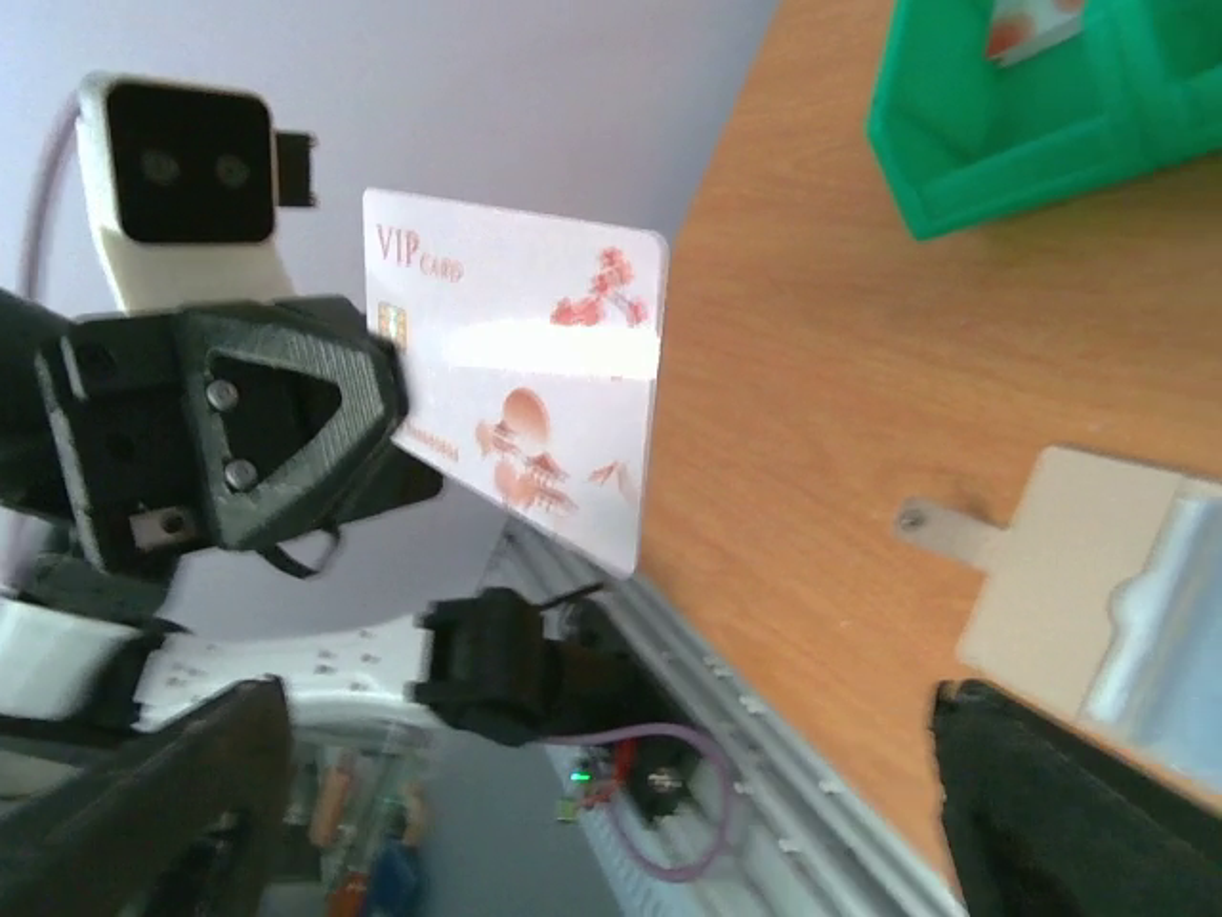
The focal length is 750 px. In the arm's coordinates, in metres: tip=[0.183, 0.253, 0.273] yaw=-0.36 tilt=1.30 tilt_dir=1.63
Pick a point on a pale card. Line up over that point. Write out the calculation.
Pale card: pixel (520, 316)
Spot straight below the gripper: right of the image
Offset right in the image ≈ -0.003 m
Offset up in the image ≈ 0.066 m
Image right, in the arm's axes = (cos(yaw), sin(yaw)) = (cos(-0.36), sin(-0.36)) = (0.936, -0.352)
Image up, in the arm's axes = (-sin(yaw), cos(yaw)) = (0.352, 0.936)
Move = offset right × image right + offset up × image up = -0.003 × (0.936, -0.352) + 0.066 × (0.352, 0.936) = (0.020, 0.063) m
Goal = tip + move = (0.183, 0.253) + (0.020, 0.063) = (0.203, 0.316) m
Distance to move = √(0.020² + 0.063²) = 0.066 m
Lined up to begin with (within 0.02 m)? 0.066 ≥ 0.02, so no
